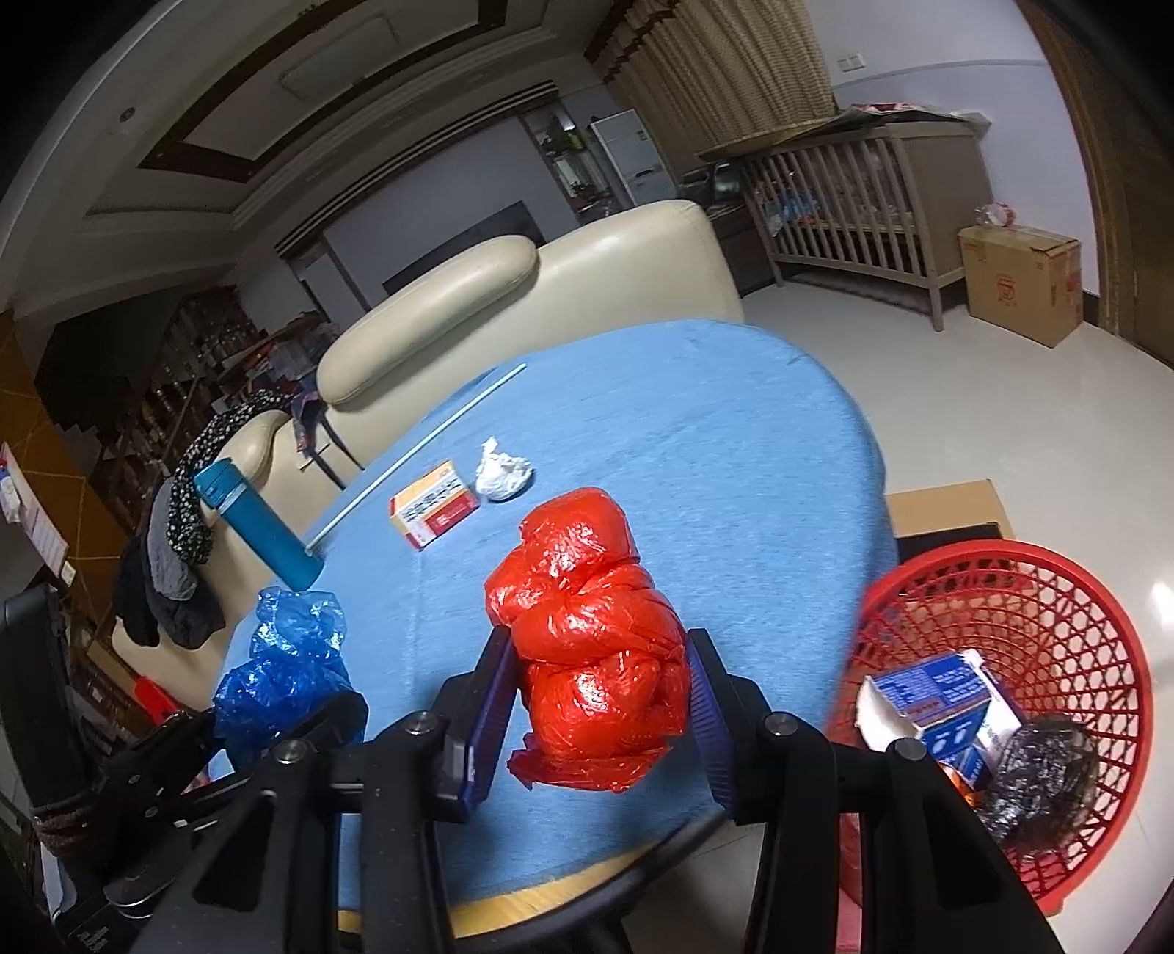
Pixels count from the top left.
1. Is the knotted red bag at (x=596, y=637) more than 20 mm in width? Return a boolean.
True
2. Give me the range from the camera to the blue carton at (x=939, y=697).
Approx. 205 mm.
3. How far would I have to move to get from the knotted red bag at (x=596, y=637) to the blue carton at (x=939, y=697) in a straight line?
Approx. 257 mm.
